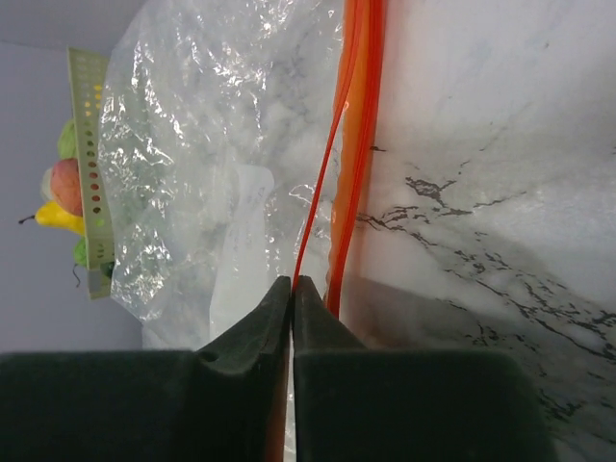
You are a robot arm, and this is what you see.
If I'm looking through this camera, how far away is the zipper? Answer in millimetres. 127
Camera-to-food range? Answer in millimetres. 411
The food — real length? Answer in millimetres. 58
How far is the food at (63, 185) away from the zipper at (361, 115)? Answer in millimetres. 406
